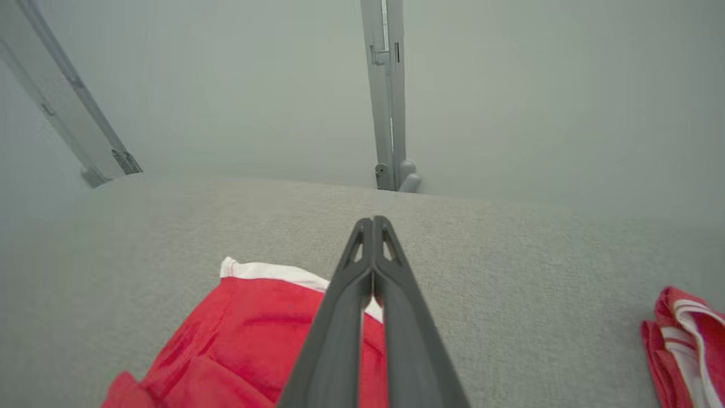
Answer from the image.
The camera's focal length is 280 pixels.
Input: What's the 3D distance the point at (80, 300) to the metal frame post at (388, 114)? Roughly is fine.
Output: 23 inches
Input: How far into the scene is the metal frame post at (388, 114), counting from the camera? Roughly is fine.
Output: 25 inches
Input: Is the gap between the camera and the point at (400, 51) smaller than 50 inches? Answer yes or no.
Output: yes
